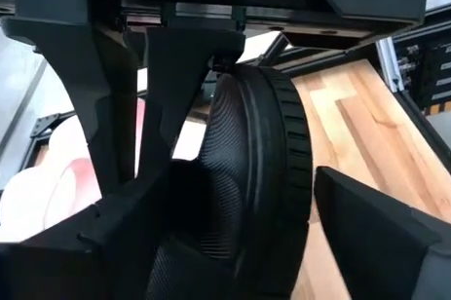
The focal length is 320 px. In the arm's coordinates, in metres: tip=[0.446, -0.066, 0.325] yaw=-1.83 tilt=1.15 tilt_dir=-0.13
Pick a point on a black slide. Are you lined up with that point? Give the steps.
Black slide: pixel (256, 168)
Spot straight below the gripper: (247, 182)
Offset right in the image ~ 0.004 m
Offset up in the image ~ -0.001 m
Image right, in the arm's axes = (cos(yaw), sin(yaw)) = (cos(-1.83), sin(-1.83)) = (-0.256, -0.967)
Image up, in the arm's axes = (-sin(yaw), cos(yaw)) = (0.967, -0.256)
Move = offset right * image right + offset up * image up = 0.004 * (-0.256, -0.967) + (-0.001) * (0.967, -0.256) = (-0.002, -0.004) m
New position = tip + move = (0.446, -0.066) + (-0.002, -0.004) = (0.444, -0.070) m
Length of the move = sqrt((-0.002)**2 + (-0.004)**2) = 0.004 m
Lined up (within 0.02 m)? 0.004 < 0.02, so yes
